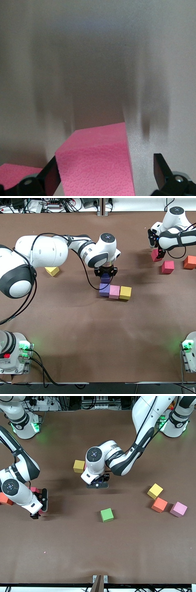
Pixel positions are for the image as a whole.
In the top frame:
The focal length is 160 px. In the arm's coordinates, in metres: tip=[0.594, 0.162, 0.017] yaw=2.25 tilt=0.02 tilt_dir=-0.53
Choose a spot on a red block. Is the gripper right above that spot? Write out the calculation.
Red block: at (96, 163)
Where the gripper would land: (109, 156)
Gap right in the picture ~ -0.006 m
Gap up in the picture ~ 0.013 m (measured in the arm's xy plane; from this camera angle, the point appears below the landing spot)
Picture right, in the arm's axes = (cos(yaw), sin(yaw)) = (cos(2.25), sin(2.25)) = (-0.628, 0.778)
Picture up, in the arm's axes = (-sin(yaw), cos(yaw)) = (-0.778, -0.628)
Move = gap right * picture right + gap up * picture up = -0.006 * (-0.628, 0.778) + 0.013 * (-0.778, -0.628) = (-0.006, -0.013) m
Goal = tip + move = (0.594, 0.162) + (-0.006, -0.013) = (0.588, 0.149) m
Distance to move = sqrt((-0.006)**2 + (-0.013)**2) = 0.014 m
Lined up (within 0.02 m)? 0.014 < 0.02, so yes
